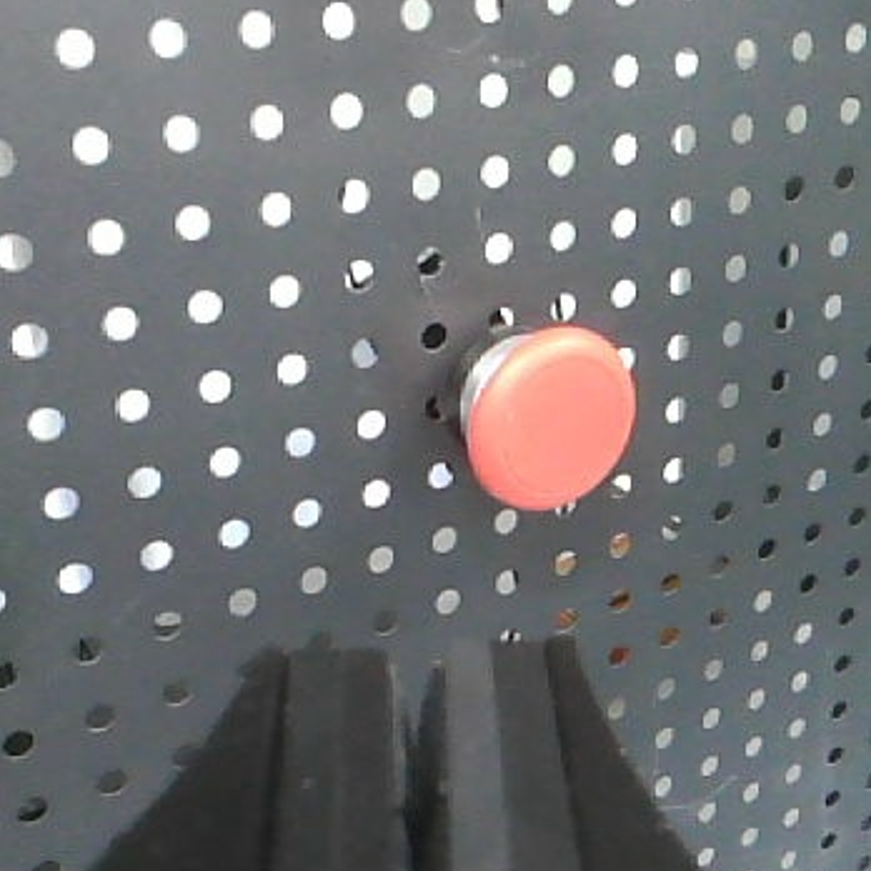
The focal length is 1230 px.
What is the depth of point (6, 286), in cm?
21.4
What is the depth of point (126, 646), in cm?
24.6
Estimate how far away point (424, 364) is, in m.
0.256
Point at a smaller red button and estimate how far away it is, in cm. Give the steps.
Location: (546, 416)
Edge pixels: (529, 331), (572, 503)
Apparent span = √((572 − 529)² + (503 − 331)²) = 177 px
Real span ≈ 3.8 cm
Distance = focal length × real span / apparent span = 1230 × 3.8 / 177 = 26.4 cm
